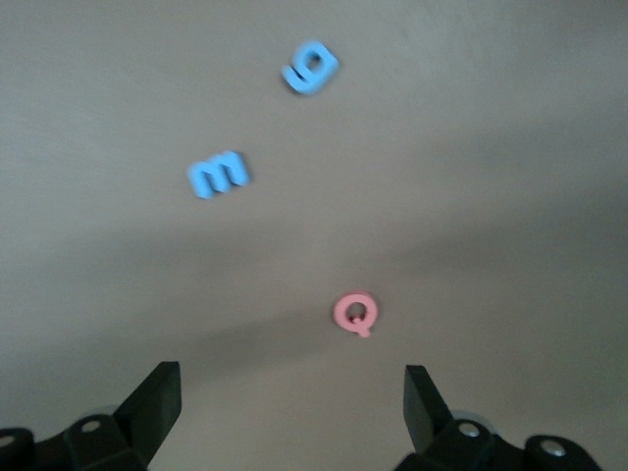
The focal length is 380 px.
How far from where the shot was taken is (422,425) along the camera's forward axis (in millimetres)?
124

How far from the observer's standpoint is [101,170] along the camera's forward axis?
26.5 centimetres

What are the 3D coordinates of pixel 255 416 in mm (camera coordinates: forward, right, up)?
(321, -52, -150)

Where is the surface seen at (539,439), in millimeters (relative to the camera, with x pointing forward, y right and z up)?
(100, 59, -53)

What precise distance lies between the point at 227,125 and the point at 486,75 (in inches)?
6.98

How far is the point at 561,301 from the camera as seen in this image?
0.297 metres

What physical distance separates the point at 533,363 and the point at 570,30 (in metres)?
0.248

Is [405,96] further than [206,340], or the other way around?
[206,340]

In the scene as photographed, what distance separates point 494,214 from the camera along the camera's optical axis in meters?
0.278

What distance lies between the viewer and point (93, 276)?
0.939ft

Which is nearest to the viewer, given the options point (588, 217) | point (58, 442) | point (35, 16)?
point (58, 442)

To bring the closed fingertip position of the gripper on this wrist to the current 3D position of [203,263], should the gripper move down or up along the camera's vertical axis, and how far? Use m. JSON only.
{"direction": "up", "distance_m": 0.045}

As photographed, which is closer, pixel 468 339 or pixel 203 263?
pixel 203 263

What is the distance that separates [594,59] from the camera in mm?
251

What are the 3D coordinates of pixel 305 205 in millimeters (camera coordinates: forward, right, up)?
(274, -8, 25)

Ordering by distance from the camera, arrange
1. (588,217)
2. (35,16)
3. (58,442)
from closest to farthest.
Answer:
(58,442), (35,16), (588,217)

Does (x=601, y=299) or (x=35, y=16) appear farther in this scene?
(x=601, y=299)

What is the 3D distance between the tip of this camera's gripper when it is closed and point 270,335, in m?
0.140

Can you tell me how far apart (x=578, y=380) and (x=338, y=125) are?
0.951 feet

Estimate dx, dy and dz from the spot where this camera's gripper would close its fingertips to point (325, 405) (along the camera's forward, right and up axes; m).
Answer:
(0.155, 0.017, -0.078)

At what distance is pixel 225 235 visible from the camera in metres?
0.279

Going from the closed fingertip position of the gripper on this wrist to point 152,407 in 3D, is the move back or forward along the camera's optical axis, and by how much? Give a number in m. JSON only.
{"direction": "back", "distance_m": 0.040}

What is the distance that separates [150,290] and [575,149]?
328 mm

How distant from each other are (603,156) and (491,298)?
0.129m

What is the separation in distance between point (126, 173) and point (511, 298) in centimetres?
30.3

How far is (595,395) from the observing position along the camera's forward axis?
0.321 meters

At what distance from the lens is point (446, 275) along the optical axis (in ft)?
0.952
